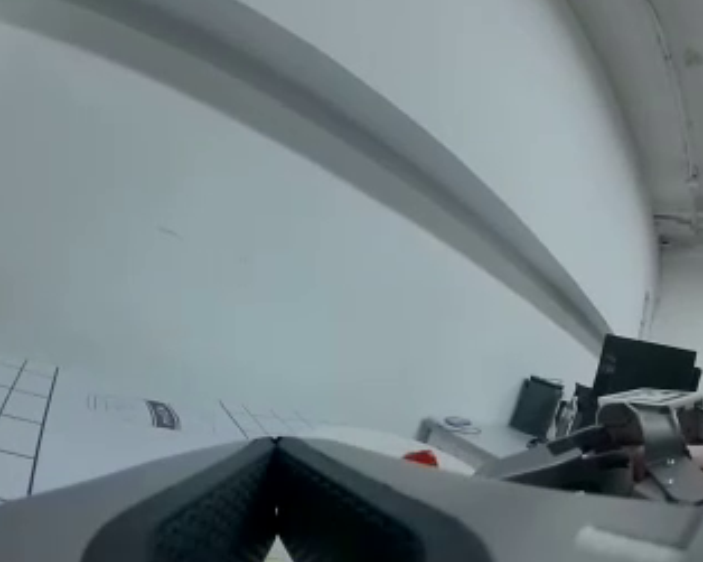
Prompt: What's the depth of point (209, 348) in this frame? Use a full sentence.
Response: The distance from the camera to point (209, 348) is 61.3 cm.

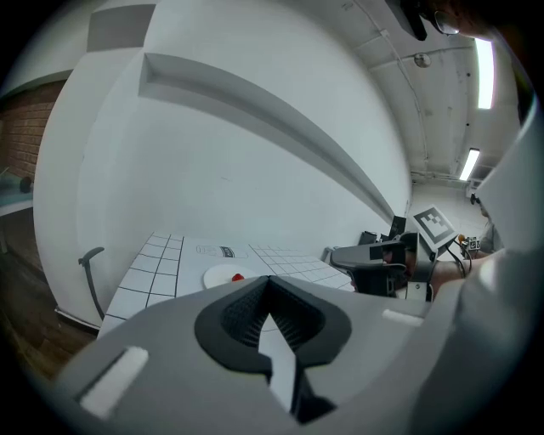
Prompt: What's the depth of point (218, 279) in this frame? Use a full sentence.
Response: The distance from the camera to point (218, 279) is 29.2 cm.

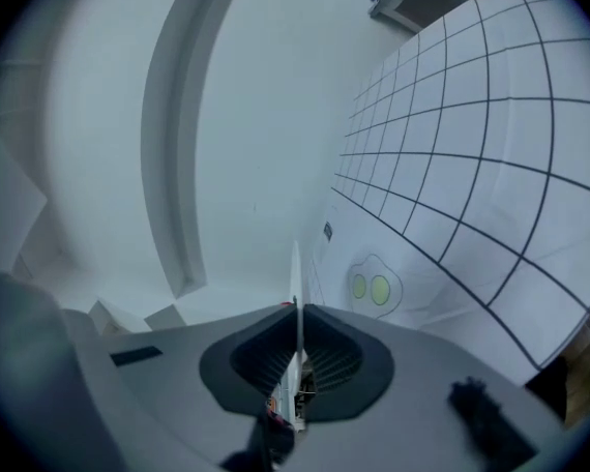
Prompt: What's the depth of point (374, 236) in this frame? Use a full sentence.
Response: The distance from the camera to point (374, 236) is 24.7 cm.

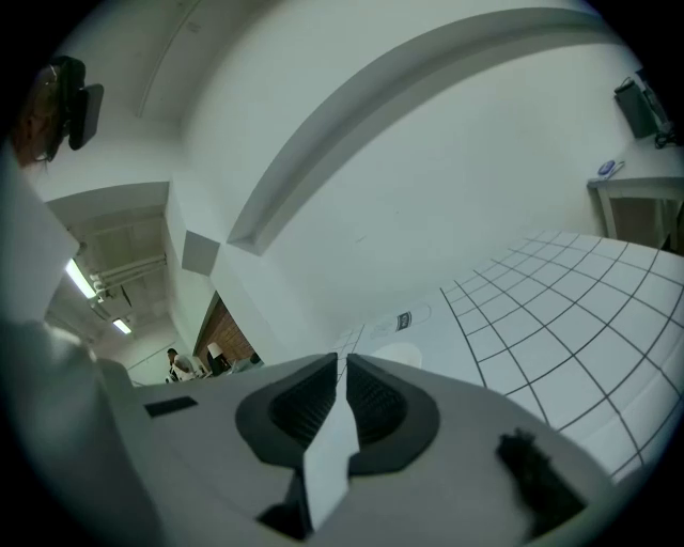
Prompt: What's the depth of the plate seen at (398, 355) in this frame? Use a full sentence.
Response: The distance from the camera to the plate seen at (398, 355) is 31.0 cm.

